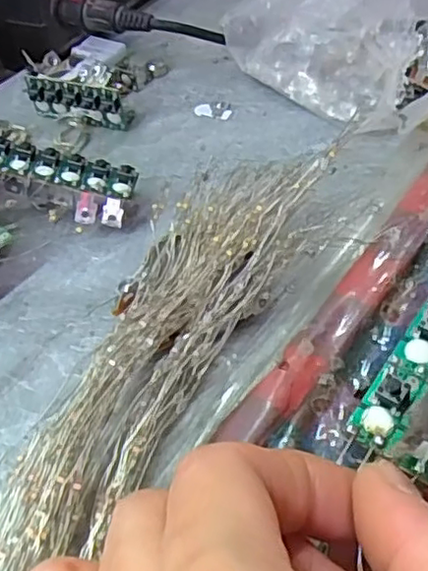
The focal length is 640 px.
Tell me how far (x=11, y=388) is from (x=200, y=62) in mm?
194

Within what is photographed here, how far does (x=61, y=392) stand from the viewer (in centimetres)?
19.1

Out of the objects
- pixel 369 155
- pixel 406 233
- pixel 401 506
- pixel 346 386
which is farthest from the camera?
pixel 369 155

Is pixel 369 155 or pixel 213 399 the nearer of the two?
pixel 213 399

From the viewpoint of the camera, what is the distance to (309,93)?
0.278 meters

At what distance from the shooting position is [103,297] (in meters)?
0.214

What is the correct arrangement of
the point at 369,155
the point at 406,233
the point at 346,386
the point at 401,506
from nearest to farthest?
the point at 401,506
the point at 346,386
the point at 406,233
the point at 369,155

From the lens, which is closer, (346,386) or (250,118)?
(346,386)

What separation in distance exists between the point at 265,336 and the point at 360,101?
0.131 metres

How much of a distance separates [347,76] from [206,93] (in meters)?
0.065

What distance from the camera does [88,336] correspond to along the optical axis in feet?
0.668

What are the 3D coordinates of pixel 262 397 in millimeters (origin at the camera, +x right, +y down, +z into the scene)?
(13, 31, 181)

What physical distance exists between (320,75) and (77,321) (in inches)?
6.34

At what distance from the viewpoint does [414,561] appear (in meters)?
0.107

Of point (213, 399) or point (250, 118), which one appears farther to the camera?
point (250, 118)

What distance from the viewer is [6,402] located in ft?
0.622

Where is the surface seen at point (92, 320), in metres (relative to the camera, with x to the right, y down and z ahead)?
(-0.040, 0.011, 0.208)

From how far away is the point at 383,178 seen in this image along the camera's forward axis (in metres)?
0.246

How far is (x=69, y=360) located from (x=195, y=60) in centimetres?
18.2

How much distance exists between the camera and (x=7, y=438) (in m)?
0.182

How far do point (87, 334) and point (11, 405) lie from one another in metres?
0.032

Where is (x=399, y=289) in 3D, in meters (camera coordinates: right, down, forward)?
(0.059, 0.001, 0.205)

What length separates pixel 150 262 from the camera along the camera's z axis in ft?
0.683
